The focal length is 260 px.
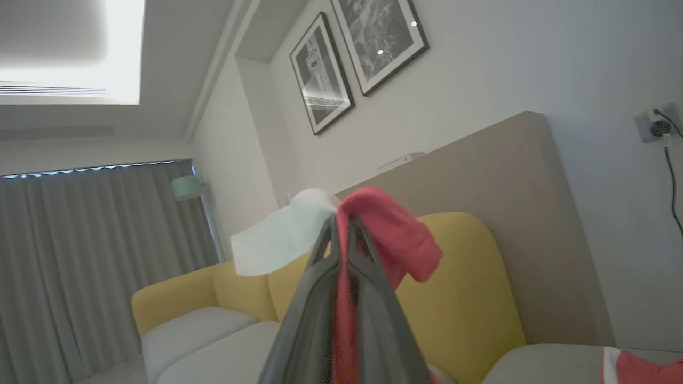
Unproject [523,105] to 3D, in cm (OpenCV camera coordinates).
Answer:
(65.5, -35.9, 92.1)

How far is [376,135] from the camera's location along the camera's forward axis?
144.2 cm

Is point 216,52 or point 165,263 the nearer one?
point 216,52

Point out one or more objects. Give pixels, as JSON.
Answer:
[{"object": "garment", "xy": [384, 234]}]

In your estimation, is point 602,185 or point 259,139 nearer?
point 602,185

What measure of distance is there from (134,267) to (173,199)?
2.779 ft

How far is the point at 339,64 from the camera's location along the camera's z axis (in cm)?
151.9

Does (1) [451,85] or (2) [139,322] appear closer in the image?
(1) [451,85]

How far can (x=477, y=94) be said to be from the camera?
3.391 ft

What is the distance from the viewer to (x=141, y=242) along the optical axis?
9.243ft

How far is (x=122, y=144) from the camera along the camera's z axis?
2.863 m

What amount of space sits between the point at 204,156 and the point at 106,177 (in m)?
1.067

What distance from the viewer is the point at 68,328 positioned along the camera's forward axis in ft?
7.502

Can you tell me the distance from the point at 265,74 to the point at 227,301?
72.31 inches

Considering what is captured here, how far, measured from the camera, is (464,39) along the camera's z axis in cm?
102.7

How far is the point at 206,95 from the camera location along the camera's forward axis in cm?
243.9

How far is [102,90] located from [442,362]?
304.2 cm

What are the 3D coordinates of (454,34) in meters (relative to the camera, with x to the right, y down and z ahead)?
(0.462, -0.699, 1.050)
